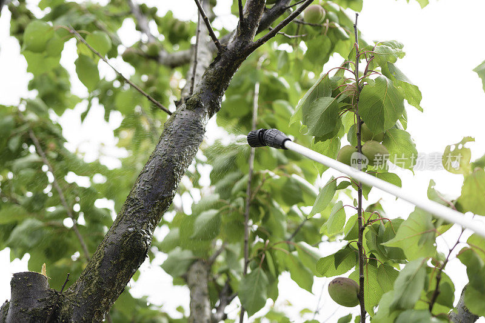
How far back is the thin twig located at 57,189 relative to the green leaf located at 381,105, as seen by the camera?
=> Around 0.549 m.
whats closer to the camera the black spray nozzle or the surface at 24,105
=> The black spray nozzle.
From where this photo was taken, how far away is the surface at 345,102?
=> Around 0.672 m.
Estimate how far the green leaf located at 381,105 lies from the black spray nozzle located at 267,138 in the physical scene.
=> Around 0.138 m.
Less than 0.35 m from the camera: is that where the unripe green fruit located at 344,291 is? (yes/no)
=> No.
Measure the unripe green fruit located at 344,291 to the thin twig located at 57,189, straight line.
=> Around 0.760 m.
